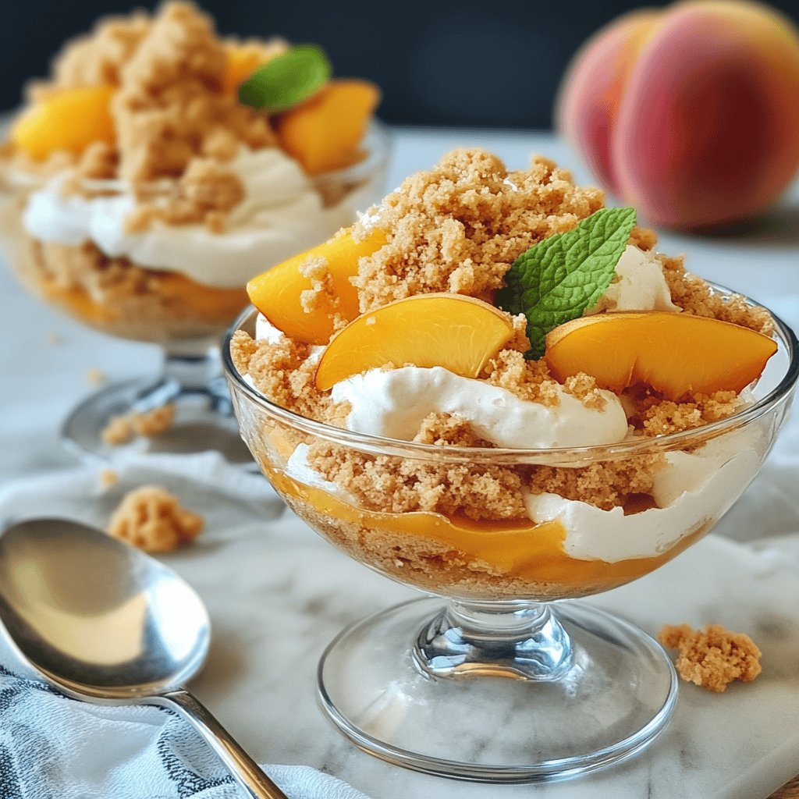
(1) how wide the layered dessert @ (502, 386) is? Answer in centimetres. Leave out the unit.
Solution: 10.0
(2) Tell me the actual length of the loose crumb on marble @ (711, 655). Answer in centimetres. Leave out the unit.
Solution: 2.3
(3) camera to the peach slice @ (659, 353) distance pls
Answer in centimetres. Leave out the unit.
Solution: 32.0
(4) Actual length of the glass pedestal base @ (498, 697), please. Answer in centimetres. Leave out the unit.
Solution: 7.3
